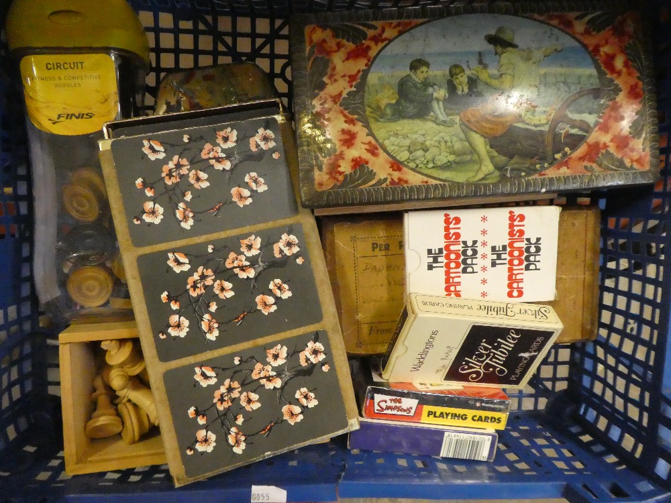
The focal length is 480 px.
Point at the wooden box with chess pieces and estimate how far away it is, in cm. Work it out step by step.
Pixel: (107, 400)
Opposite edges: (94, 324), (116, 469)
Span in pixels = √((116 - 94)² + (469 - 324)²) = 147 px
Physical span ≈ 9.2 cm
Depth = focal length × physical span / span in pixels = 480 × 9.2 / 147 = 30.0 cm
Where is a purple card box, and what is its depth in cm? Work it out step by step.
Pixel: (424, 440)
Opposite edges: (350, 433), (495, 445)
Span in pixels = √((495 - 350)² + (445 - 433)²) = 145 px
Physical span ≈ 9.1 cm
Depth = focal length × physical span / span in pixels = 480 × 9.1 / 145 = 30.1 cm
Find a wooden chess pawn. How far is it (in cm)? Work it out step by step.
Pixel: (102, 414)
Opposite edges: (99, 375), (103, 438)
Span in pixels = √((103 - 99)² + (438 - 375)²) = 63 px
Physical span ≈ 4.0 cm
Depth = focal length × physical span / span in pixels = 480 × 4.0 / 63 = 30.5 cm
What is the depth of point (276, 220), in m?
0.276
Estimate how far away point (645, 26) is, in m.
0.282
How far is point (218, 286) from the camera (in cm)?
27.4
